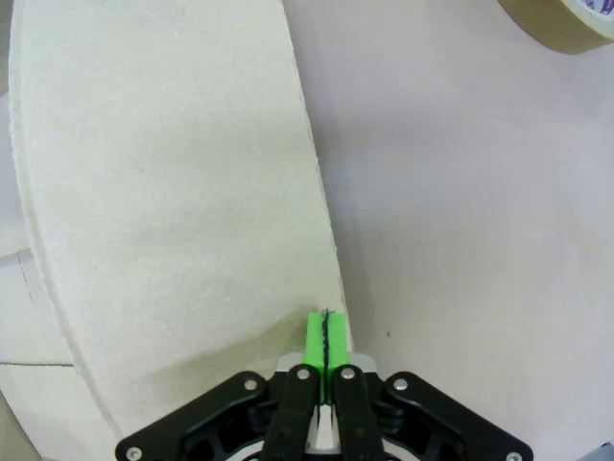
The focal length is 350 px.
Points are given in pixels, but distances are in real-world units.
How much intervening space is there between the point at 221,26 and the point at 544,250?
230 millimetres

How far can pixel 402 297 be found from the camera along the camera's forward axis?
199mm

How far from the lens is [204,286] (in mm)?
129

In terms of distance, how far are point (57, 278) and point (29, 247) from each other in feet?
0.485

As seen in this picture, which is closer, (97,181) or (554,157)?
(97,181)

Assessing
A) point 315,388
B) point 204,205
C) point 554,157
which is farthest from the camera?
point 554,157

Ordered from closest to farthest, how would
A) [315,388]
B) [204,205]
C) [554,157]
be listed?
[315,388]
[204,205]
[554,157]

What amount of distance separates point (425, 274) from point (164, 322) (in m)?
0.146

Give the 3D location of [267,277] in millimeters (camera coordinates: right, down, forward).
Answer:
(-17, 16, 140)

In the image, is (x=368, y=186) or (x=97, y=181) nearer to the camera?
(x=97, y=181)

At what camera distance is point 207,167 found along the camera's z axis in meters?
0.127

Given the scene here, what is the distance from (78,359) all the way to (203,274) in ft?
0.207

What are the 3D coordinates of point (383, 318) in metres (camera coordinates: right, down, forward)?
(0.046, 0.048, 0.202)

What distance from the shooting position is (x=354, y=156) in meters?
0.184

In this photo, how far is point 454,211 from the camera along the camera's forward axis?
18.9 centimetres

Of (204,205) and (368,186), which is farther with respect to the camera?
(368,186)

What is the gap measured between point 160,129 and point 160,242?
43 millimetres

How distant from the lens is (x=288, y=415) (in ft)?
0.269

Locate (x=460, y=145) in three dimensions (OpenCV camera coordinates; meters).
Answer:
(0.089, -0.054, 0.182)

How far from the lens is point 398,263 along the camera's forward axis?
7.69 inches

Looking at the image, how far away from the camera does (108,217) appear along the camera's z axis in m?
0.111

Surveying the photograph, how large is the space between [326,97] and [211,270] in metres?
0.112

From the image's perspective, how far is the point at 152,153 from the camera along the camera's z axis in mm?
116
